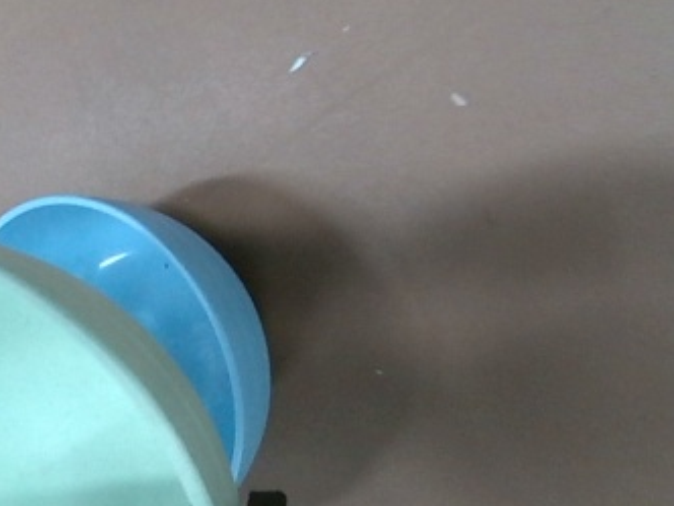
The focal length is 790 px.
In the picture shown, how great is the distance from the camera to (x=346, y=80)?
0.878ft

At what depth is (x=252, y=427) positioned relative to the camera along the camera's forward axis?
0.839ft

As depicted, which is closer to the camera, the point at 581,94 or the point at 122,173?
the point at 581,94

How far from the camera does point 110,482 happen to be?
17.1 cm

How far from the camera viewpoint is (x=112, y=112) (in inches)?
12.24

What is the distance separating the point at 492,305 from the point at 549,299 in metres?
0.018

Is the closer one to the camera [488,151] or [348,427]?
[488,151]

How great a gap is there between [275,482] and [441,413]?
8.0 cm

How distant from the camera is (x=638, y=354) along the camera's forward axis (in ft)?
0.803

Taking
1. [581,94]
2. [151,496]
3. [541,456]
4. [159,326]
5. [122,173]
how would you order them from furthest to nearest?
1. [122,173]
2. [159,326]
3. [541,456]
4. [581,94]
5. [151,496]

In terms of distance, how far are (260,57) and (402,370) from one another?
122 millimetres

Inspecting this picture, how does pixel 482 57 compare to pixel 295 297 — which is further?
pixel 295 297

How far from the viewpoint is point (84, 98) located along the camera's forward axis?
0.315 meters

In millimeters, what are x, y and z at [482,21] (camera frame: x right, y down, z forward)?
(45, -71, 245)

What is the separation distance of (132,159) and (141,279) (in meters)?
0.055

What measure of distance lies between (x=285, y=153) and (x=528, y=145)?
86 millimetres

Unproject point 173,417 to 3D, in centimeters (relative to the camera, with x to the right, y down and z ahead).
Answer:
(-2.6, 2.7, 12.6)

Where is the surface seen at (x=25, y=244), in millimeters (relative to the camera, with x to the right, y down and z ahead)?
(-110, -3, 270)

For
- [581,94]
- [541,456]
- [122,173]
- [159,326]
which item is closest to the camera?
[581,94]

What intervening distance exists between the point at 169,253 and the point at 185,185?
7.7cm

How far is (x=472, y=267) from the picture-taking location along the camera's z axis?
10.31 inches

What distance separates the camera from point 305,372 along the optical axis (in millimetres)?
296

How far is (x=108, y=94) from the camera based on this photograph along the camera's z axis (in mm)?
310
